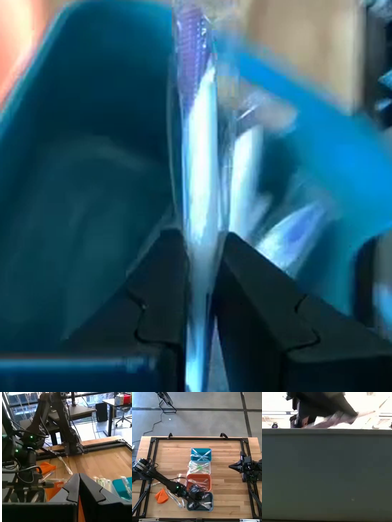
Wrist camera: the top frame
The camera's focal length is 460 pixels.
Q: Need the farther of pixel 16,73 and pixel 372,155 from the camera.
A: Pixel 372,155
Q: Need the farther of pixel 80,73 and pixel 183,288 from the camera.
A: Pixel 80,73
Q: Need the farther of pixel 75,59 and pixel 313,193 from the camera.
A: Pixel 313,193
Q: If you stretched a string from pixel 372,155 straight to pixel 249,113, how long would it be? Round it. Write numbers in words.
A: Five centimetres
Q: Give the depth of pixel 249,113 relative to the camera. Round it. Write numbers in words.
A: Eighteen centimetres
